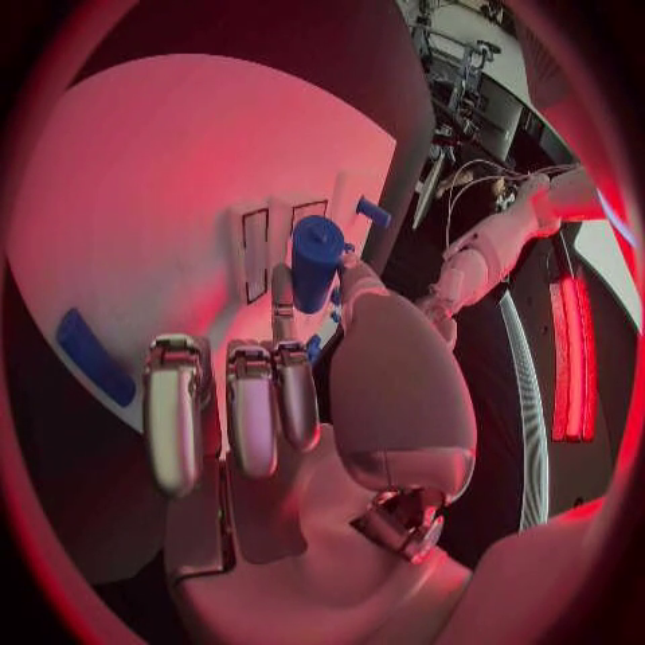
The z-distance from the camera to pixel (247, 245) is 10cm.
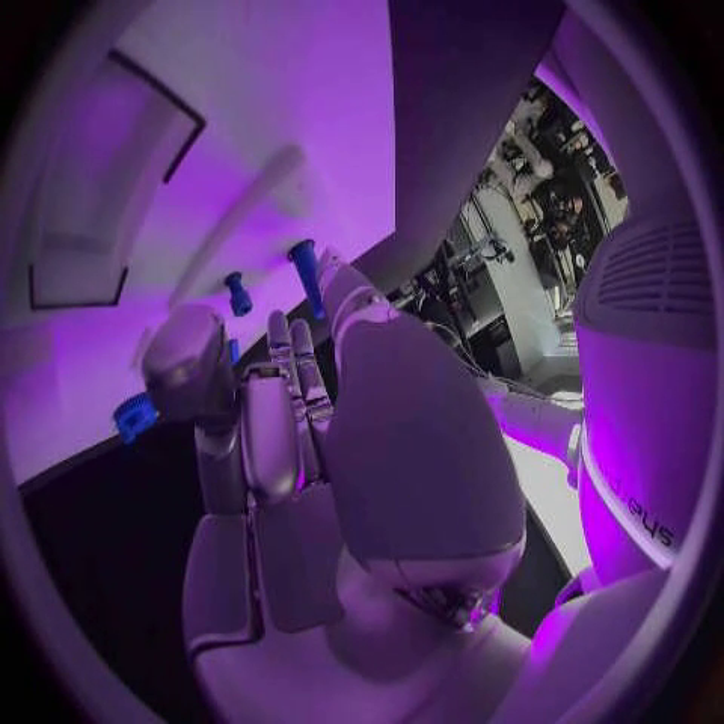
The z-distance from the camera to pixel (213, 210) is 7cm.
